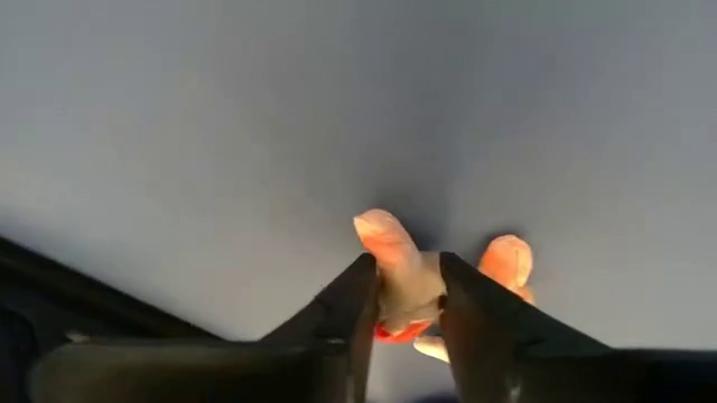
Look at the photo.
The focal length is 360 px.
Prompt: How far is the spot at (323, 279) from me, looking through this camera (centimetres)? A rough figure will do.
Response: 13 cm

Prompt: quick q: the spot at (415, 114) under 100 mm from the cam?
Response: Yes

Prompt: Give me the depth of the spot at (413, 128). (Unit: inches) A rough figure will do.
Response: 4 in

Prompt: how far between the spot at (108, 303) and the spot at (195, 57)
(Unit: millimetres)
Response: 107 mm

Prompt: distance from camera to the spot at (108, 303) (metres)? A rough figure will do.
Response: 0.14 m

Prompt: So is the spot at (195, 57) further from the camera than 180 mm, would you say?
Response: No

